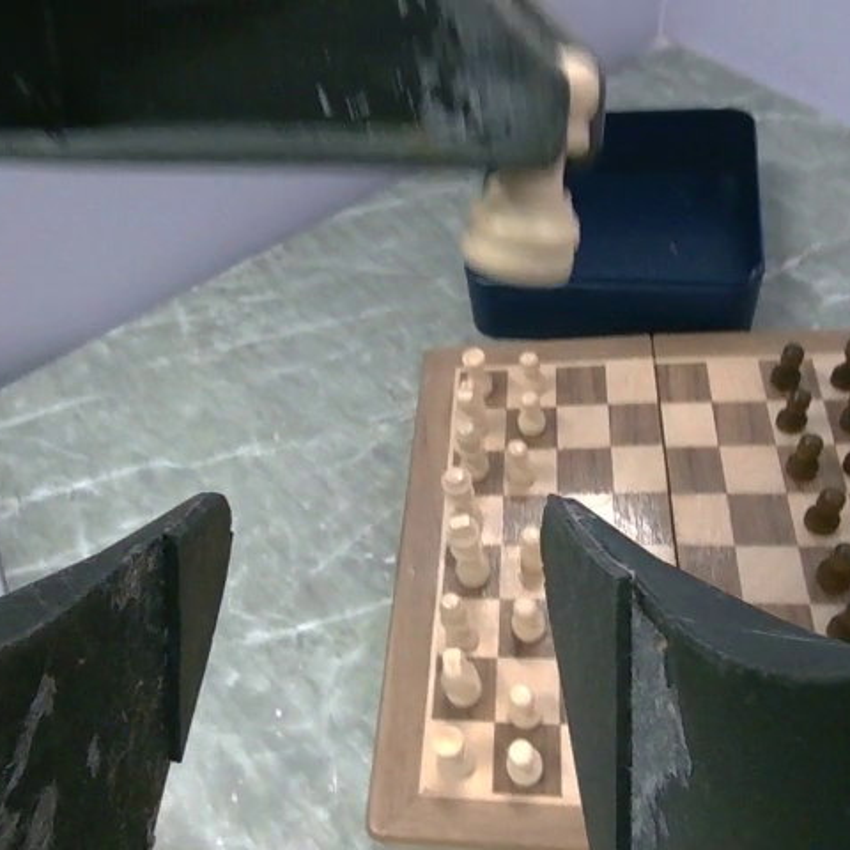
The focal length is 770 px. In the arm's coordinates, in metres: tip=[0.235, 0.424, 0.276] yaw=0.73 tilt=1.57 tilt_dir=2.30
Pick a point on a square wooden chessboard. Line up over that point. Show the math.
Square wooden chessboard: at (661, 447)
Spot straight below the gripper: (492, 815)
Error right in the image ≈ 0.105 m
Error up in the image ≈ 0.181 m
Image right, in the arm's axes = (cos(yaw), sin(yaw)) = (cos(0.73), sin(0.73)) = (0.745, 0.667)
Image up, in the arm's axes = (-sin(yaw), cos(yaw)) = (-0.667, 0.745)
Move = error right × image right + error up × image up = 0.105 × (0.745, 0.667) + 0.181 × (-0.667, 0.745) = (-0.043, 0.205) m
Target = tip + move = (0.235, 0.424) + (-0.043, 0.205) = (0.192, 0.629) m
Distance to move = √((-0.043)² + 0.205²) = 0.209 m
Lined up before moving (within 0.02 m)? 0.209 ≥ 0.02, so no
